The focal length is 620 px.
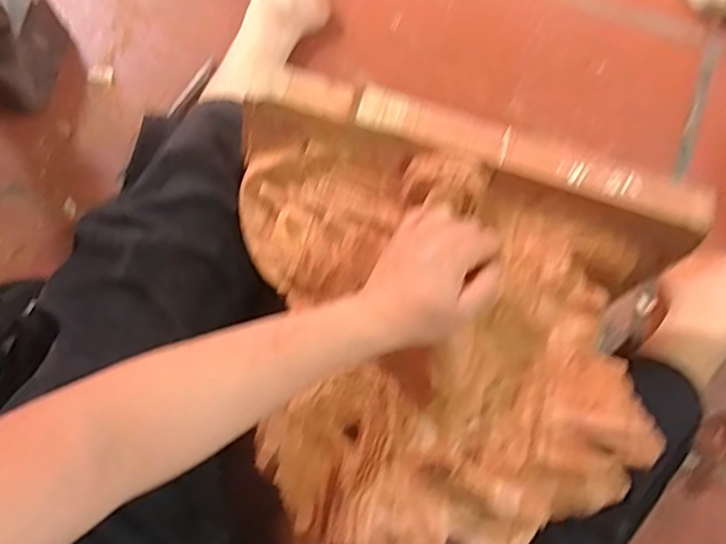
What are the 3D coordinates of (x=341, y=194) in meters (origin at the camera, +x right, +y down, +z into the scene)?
(-0.022, -0.072, 0.568)

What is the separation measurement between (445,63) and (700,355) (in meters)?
0.443

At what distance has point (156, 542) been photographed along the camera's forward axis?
557 mm

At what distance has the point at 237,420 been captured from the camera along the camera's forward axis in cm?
41.4

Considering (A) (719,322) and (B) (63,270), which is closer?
(B) (63,270)

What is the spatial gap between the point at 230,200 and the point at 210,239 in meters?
0.047

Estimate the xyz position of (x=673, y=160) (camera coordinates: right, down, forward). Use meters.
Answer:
(0.370, -0.138, 0.811)

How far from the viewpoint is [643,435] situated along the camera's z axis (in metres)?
0.514

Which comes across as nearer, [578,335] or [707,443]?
[578,335]

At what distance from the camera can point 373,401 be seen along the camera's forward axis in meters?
0.542

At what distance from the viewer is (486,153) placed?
547mm

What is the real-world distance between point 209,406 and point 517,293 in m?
0.289

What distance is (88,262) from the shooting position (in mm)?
540

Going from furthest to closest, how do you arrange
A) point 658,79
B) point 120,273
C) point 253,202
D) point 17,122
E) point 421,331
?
point 658,79 → point 17,122 → point 253,202 → point 120,273 → point 421,331

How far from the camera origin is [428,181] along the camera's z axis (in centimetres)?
53.6

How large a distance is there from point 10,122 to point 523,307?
2.093 ft

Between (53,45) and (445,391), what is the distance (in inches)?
23.82

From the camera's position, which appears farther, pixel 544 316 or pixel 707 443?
pixel 707 443

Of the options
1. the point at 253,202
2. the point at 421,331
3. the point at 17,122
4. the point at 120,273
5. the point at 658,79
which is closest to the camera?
the point at 421,331

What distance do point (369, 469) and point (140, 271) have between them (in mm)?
258

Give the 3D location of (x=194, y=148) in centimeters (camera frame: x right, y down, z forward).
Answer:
(-17.9, -13.1, 62.8)

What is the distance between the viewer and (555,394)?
1.742 ft

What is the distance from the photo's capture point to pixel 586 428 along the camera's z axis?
0.516 meters
